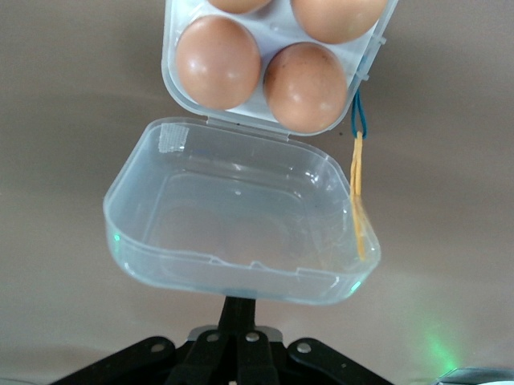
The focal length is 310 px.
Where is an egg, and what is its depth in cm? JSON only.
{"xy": [217, 54], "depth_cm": 14.4}
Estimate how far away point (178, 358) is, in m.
0.111
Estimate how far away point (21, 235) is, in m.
0.283
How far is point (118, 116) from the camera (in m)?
0.216
